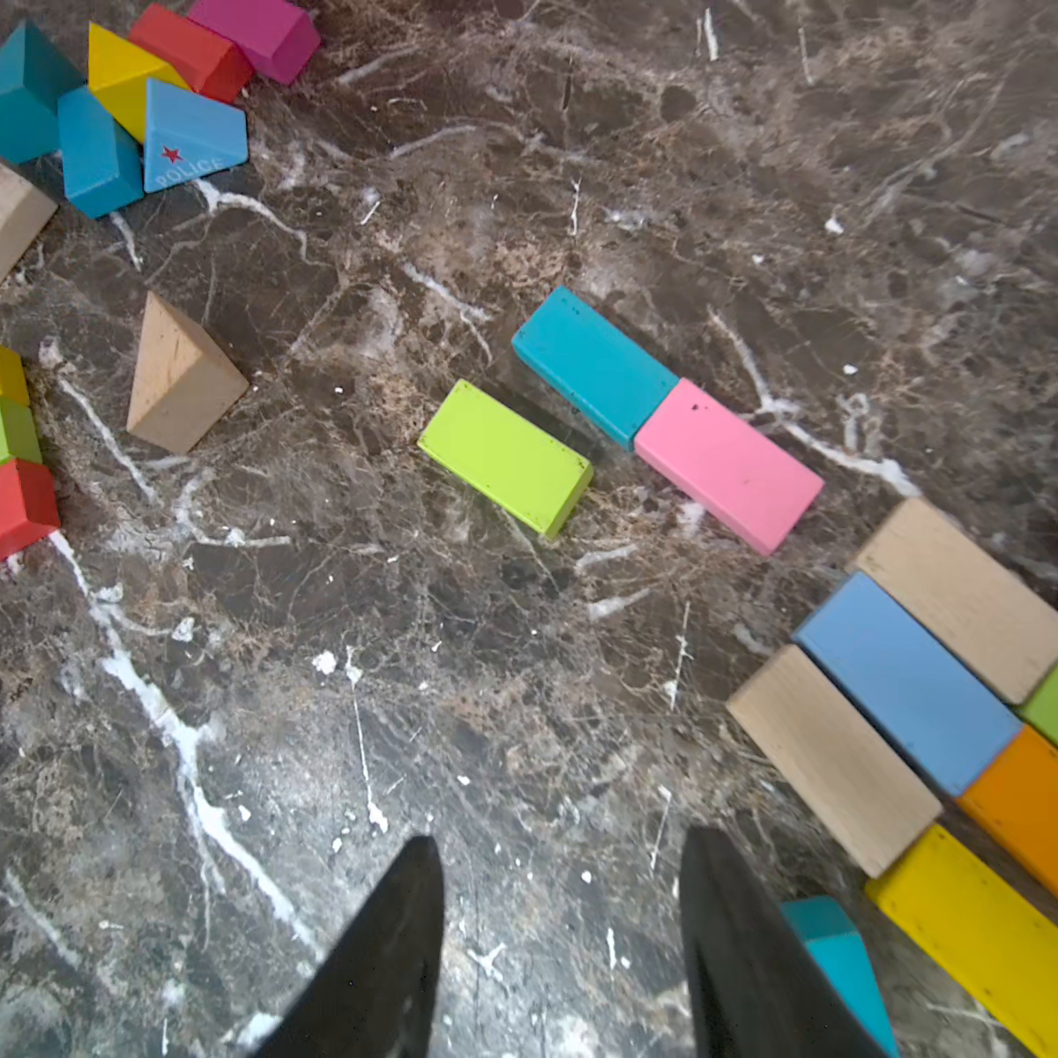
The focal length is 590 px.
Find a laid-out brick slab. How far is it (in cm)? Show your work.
Location: (903, 677)
Edge pixels: (872, 721), (942, 645)
Size in the image = sqrt((942 - 872)^2 + (721 - 645)^2) = 103 px
True size: about 3.1 cm
Depth = focal length * true size / size in the image = 590 * 3.1 / 103 = 17.8 cm
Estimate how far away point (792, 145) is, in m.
0.243
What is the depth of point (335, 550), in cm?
23.6
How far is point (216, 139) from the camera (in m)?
0.276
